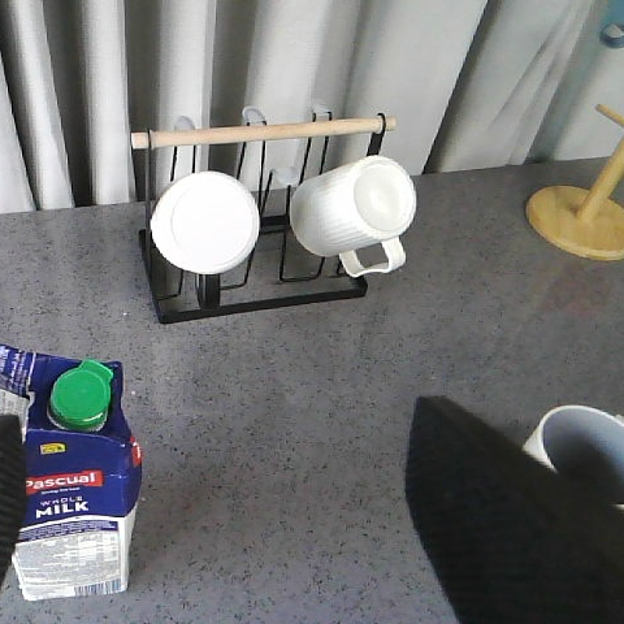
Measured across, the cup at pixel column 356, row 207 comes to 11.8 cm.
